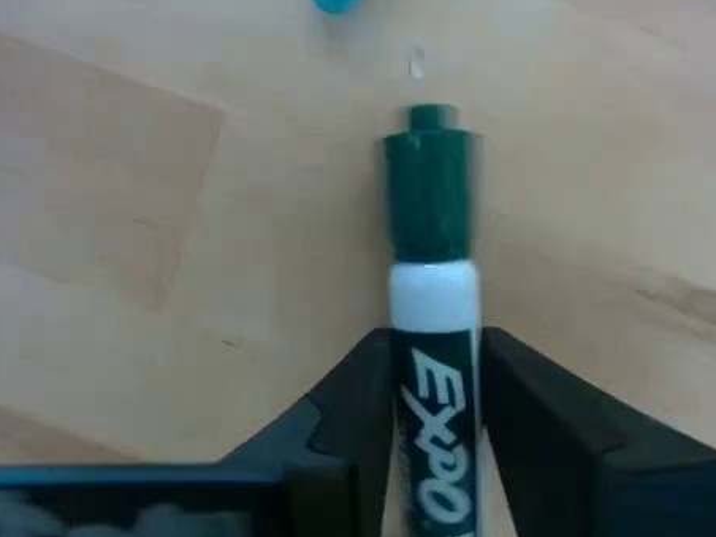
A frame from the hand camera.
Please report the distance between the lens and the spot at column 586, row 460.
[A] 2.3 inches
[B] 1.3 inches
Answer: A
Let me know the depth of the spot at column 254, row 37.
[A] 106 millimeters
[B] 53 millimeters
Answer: A
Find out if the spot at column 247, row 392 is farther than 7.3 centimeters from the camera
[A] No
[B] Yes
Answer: B
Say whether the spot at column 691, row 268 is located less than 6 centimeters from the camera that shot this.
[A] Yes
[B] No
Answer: B
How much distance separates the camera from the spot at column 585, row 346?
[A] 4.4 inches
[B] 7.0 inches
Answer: A
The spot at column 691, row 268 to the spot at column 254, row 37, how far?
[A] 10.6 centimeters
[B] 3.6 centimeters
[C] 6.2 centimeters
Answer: A
